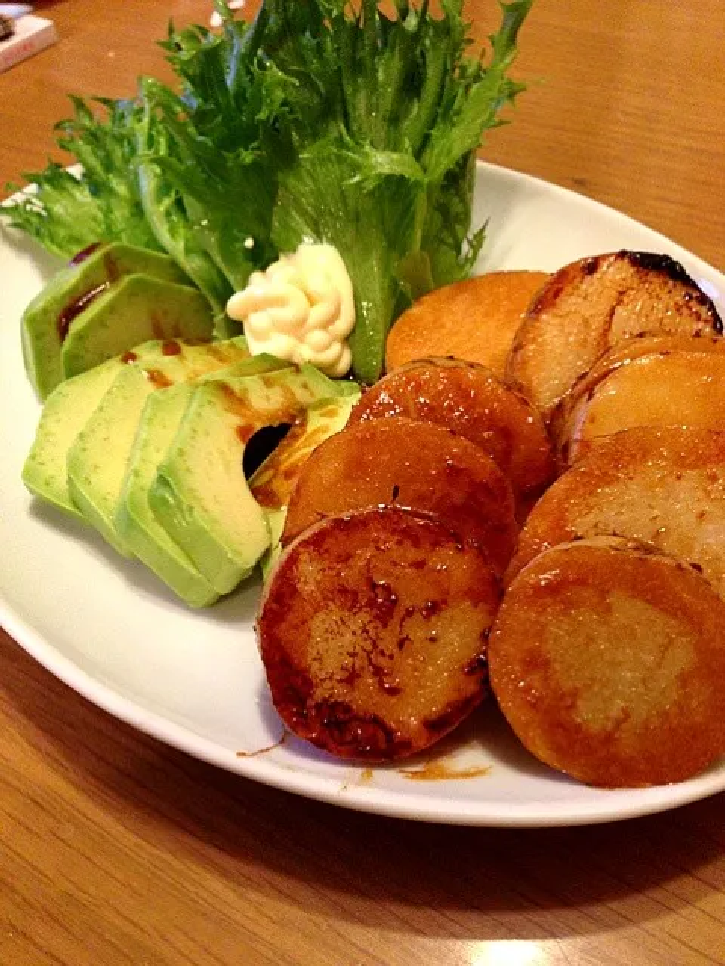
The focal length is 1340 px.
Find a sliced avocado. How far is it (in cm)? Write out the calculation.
Position in the image: (142, 479)
Opposite edges: (151, 569), (188, 385)
Size in pixels = sqrt((188 - 151)^2 + (569 - 385)^2) = 188 px
Real size: about 4.9 cm
Depth = focal length * real size / size in pixels = 1340 * 4.9 / 188 = 34.9 cm
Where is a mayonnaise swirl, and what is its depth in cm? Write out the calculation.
Position in the image: (299, 310)
Opposite edges: (265, 270), (349, 367)
Size in pixels = sqrt((349 - 265)^2 + (367 - 270)^2) = 128 px
Real size: about 4.1 cm
Depth = focal length * real size / size in pixels = 1340 * 4.1 / 128 = 42.9 cm
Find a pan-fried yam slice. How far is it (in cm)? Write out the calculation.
Position in the image: (378, 631)
Opposite edges: (336, 752), (417, 516)
Size in pixels = sqrt((417 - 336)^2 + (752 - 516)^2) = 250 px
Real size: about 5.6 cm
Depth = focal length * real size / size in pixels = 1340 * 5.6 / 250 = 30.0 cm
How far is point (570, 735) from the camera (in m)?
0.290
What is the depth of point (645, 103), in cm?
59.0
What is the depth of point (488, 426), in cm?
33.9
